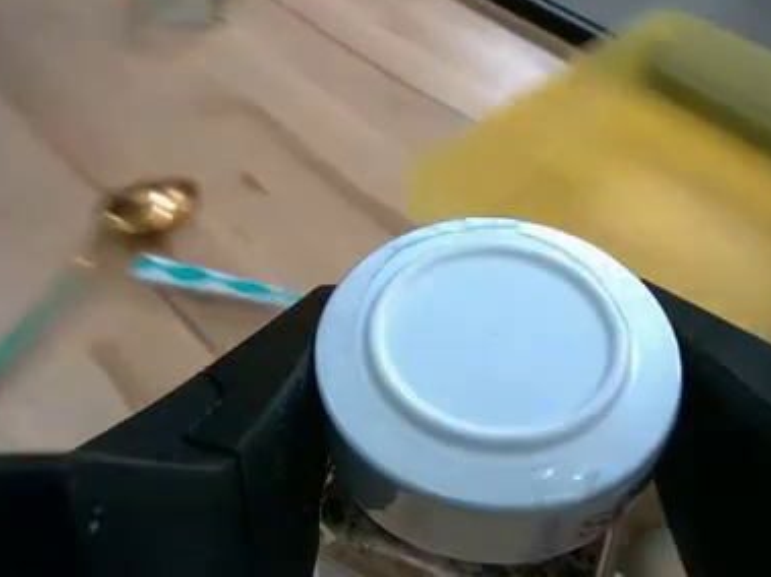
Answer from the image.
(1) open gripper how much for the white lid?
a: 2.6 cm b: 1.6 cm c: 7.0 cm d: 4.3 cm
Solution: d
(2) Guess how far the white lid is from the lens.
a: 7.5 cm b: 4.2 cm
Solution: a
